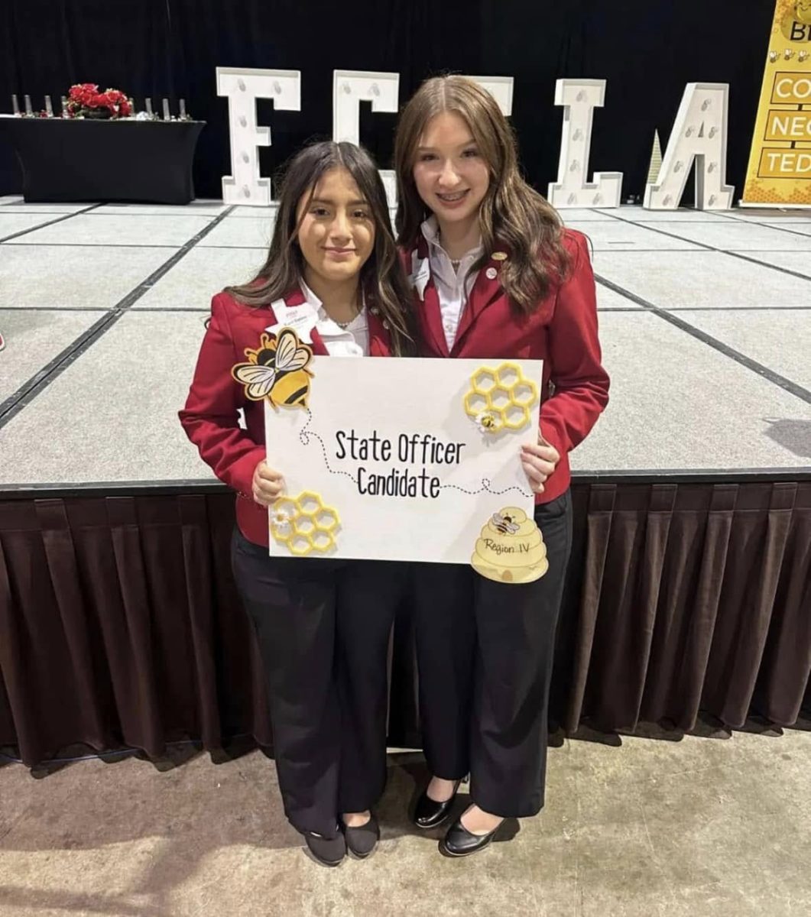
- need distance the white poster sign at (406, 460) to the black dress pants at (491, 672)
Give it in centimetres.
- 61 cm
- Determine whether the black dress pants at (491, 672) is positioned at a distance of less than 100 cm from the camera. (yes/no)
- no
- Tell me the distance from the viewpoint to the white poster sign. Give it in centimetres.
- 226 cm
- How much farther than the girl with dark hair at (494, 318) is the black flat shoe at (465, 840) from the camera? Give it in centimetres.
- 52 cm
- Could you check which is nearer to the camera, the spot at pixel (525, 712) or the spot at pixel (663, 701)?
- the spot at pixel (525, 712)
